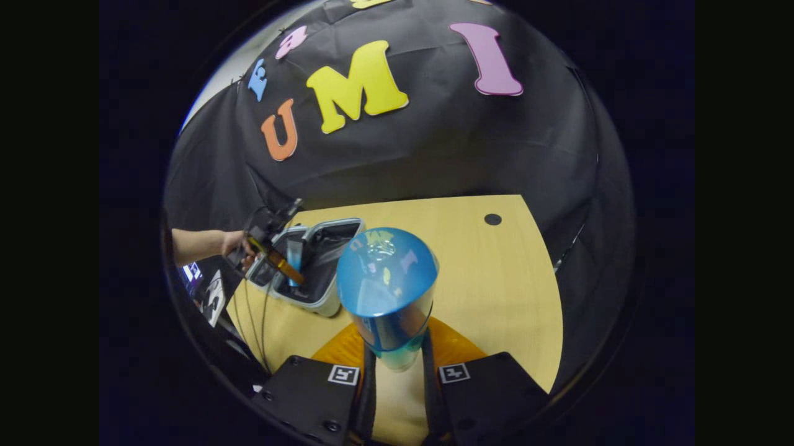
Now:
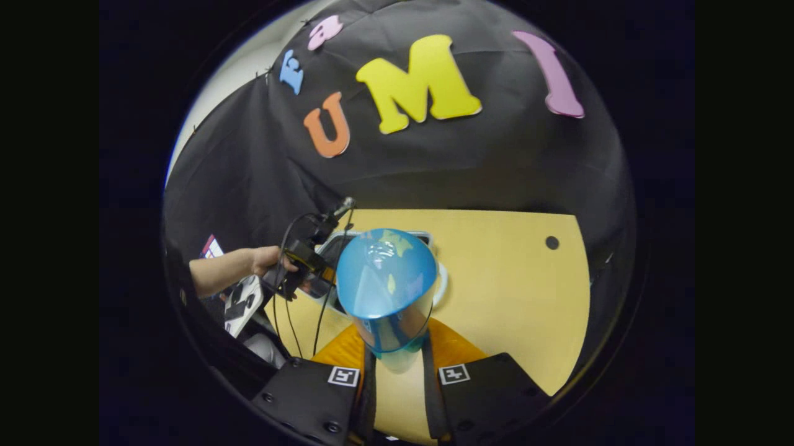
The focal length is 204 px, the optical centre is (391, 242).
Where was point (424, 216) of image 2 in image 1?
[362, 210]
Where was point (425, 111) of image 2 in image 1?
[359, 110]
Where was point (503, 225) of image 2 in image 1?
[440, 209]
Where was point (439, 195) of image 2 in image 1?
[378, 188]
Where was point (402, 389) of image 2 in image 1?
hidden
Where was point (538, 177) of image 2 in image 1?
[473, 161]
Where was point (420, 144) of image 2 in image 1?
[356, 140]
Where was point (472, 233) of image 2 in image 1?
[410, 220]
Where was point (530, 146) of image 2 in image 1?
[460, 132]
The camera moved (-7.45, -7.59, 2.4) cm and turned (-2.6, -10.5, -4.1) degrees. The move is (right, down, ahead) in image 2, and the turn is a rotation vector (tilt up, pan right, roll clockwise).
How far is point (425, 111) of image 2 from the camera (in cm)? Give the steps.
Same point in image 1: (359, 110)
Lens distortion: too large to triangulate
Depth by eye ~ 53.2 cm
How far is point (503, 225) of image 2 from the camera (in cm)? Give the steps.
Same point in image 1: (440, 209)
Lens distortion: too large to triangulate
Depth by eye ~ 60.8 cm
